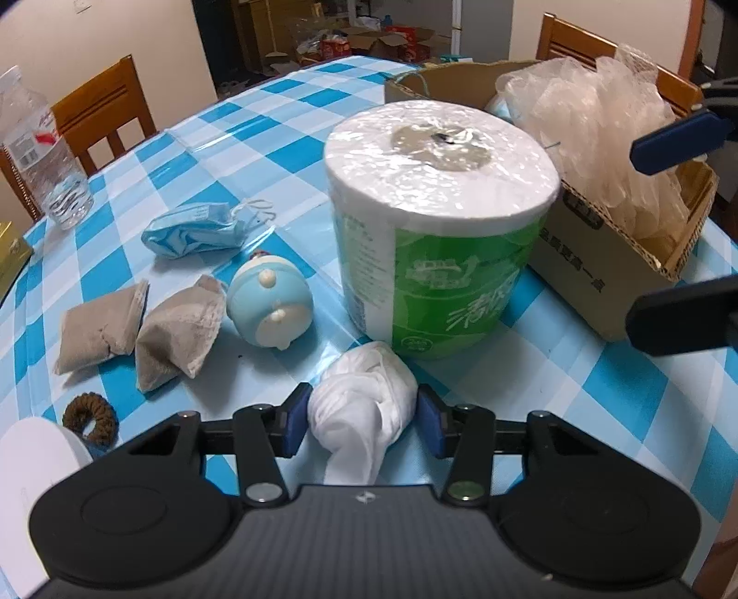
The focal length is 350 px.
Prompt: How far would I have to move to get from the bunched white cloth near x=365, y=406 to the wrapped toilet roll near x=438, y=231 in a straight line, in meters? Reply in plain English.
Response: ~0.064 m

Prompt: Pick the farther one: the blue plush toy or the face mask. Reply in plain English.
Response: The face mask is deeper.

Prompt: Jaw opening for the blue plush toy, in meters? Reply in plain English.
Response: 0.044 m or so.

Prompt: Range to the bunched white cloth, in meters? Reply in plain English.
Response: About 0.117 m from the camera.

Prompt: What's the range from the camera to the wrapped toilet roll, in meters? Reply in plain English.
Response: I'd say 0.104 m.

